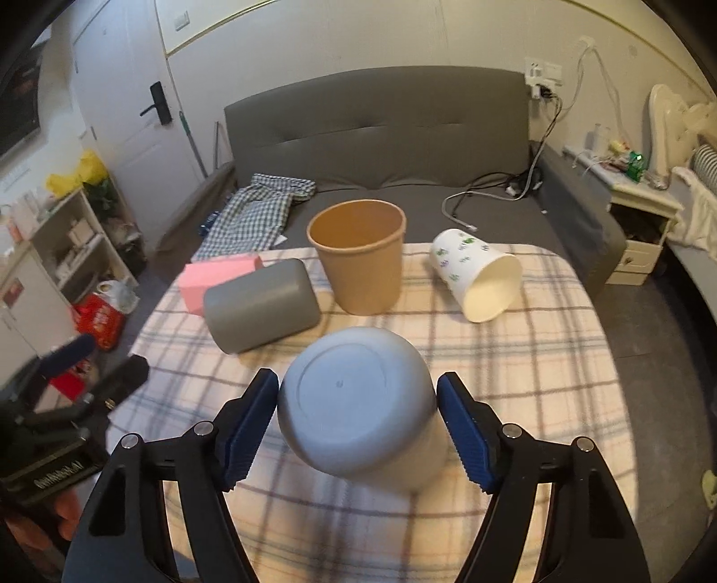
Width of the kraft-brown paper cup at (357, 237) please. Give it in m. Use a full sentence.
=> The width across the kraft-brown paper cup at (357, 237) works out to 0.073 metres.
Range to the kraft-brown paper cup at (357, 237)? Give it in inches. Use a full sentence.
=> The kraft-brown paper cup at (357, 237) is at a depth of 11.4 inches.
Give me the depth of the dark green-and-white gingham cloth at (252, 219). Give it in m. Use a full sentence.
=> The dark green-and-white gingham cloth at (252, 219) has a depth from the camera of 0.829 metres.
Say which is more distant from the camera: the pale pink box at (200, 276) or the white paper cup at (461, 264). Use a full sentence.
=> Depth comparison of the pale pink box at (200, 276) and the white paper cup at (461, 264): the farther is the pale pink box.
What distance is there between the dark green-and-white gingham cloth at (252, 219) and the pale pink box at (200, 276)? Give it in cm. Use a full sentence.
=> Going straight from the dark green-and-white gingham cloth at (252, 219) to the pale pink box at (200, 276) covers 62.1 centimetres.
